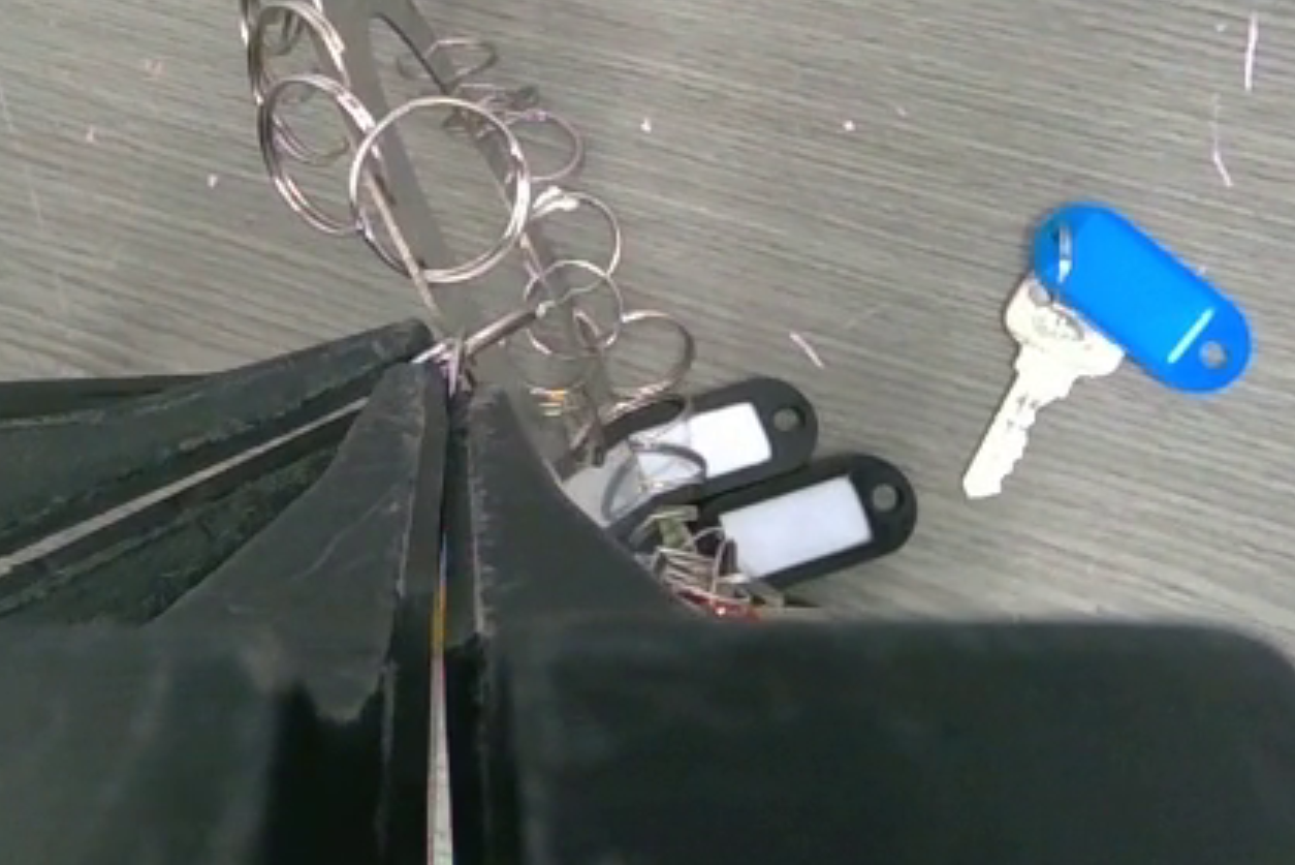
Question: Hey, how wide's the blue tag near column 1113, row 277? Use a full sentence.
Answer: Edge to edge, the blue tag near column 1113, row 277 spans 2.1 cm.

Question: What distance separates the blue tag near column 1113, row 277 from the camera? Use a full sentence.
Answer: The blue tag near column 1113, row 277 has a depth from the camera of 27.7 cm.

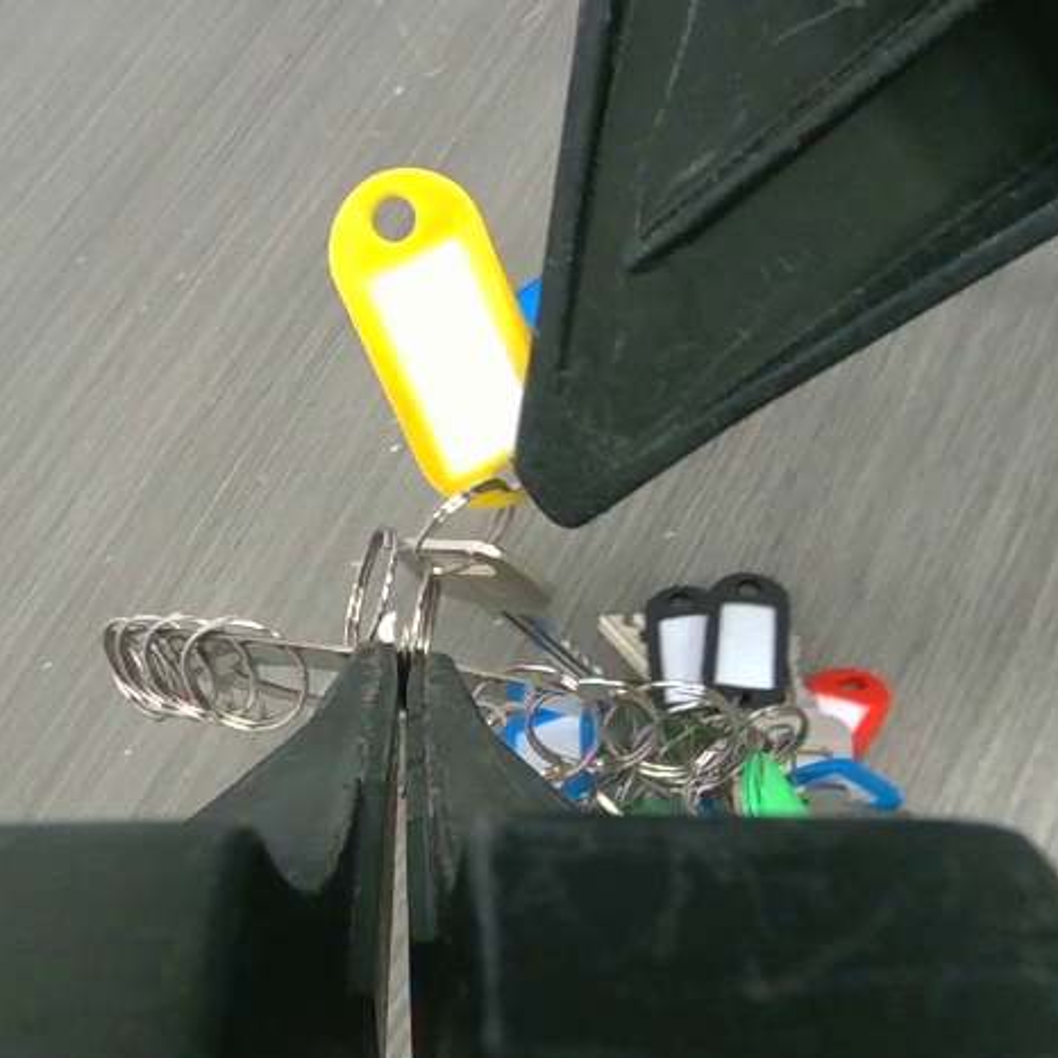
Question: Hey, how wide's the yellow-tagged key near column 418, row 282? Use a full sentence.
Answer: Edge to edge, the yellow-tagged key near column 418, row 282 spans 2.1 cm.

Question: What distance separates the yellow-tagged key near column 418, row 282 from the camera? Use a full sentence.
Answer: The yellow-tagged key near column 418, row 282 has a depth from the camera of 13.4 cm.

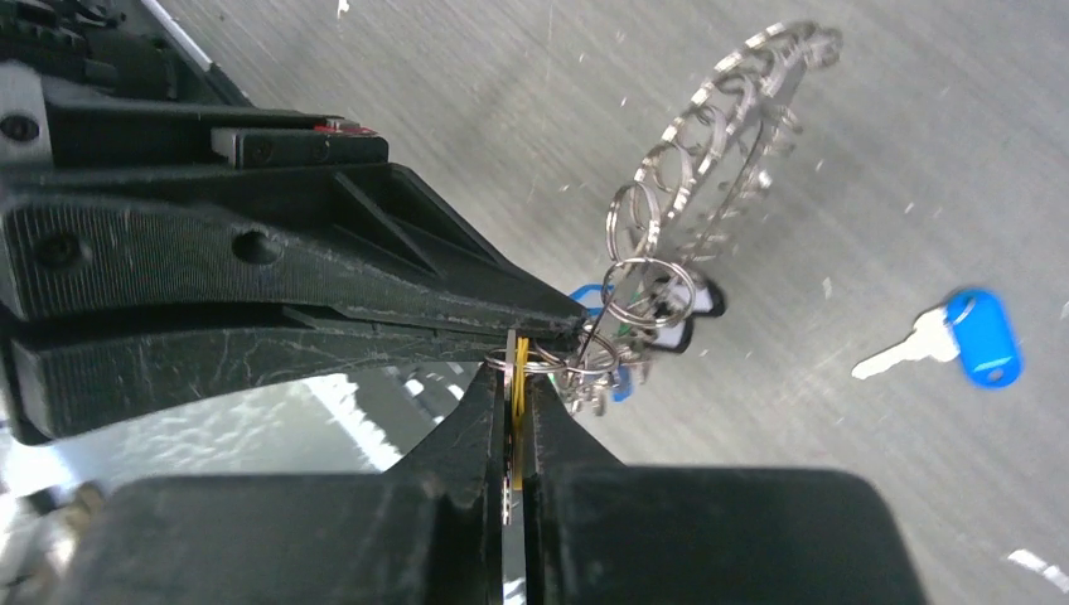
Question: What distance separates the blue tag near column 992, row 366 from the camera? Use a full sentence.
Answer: The blue tag near column 992, row 366 has a depth from the camera of 25.2 cm.

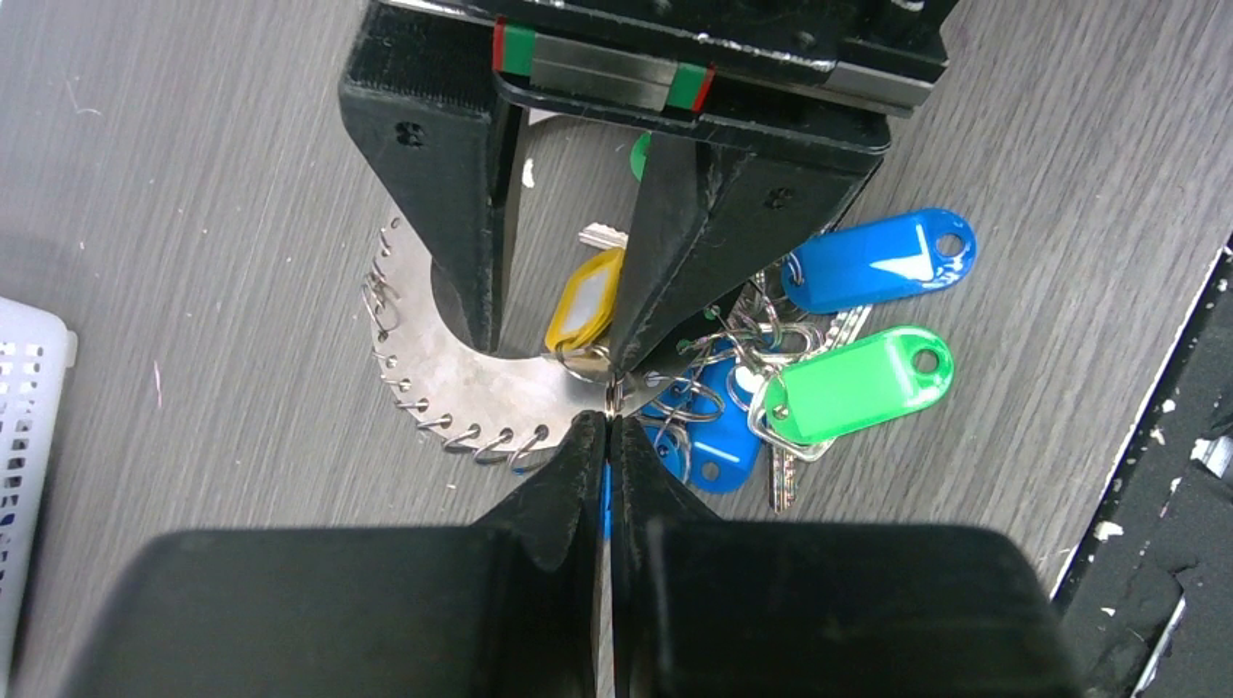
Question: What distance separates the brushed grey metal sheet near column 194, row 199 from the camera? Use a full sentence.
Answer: The brushed grey metal sheet near column 194, row 199 has a depth from the camera of 32.2 cm.

